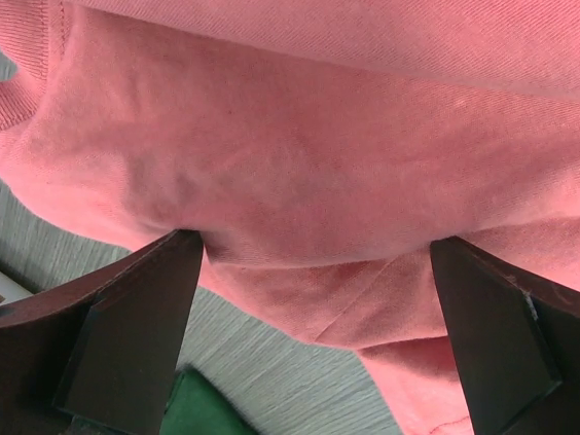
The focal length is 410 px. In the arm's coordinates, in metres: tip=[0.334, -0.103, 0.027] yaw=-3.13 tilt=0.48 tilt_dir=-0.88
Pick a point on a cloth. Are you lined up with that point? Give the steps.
Cloth: pixel (329, 108)
Where the gripper would land: (315, 239)
Gap right in the picture ≈ 0.005 m
Gap up in the picture ≈ 0.050 m
Picture right, in the arm's axes = (cos(yaw), sin(yaw)) = (cos(-3.13), sin(-3.13)) = (-1.000, -0.012)
Picture up, in the arm's axes = (-sin(yaw), cos(yaw)) = (0.012, -1.000)
Move = gap right × picture right + gap up × picture up = 0.005 × (-1.000, -0.012) + 0.050 × (0.012, -1.000) = (-0.004, -0.050) m
Target = tip + move = (0.334, -0.103) + (-0.004, -0.050) = (0.330, -0.153) m
Length of the move = √((-0.004)² + (-0.050)²) = 0.050 m
Lined up (within 0.02 m)? 0.050 ≥ 0.02, so no
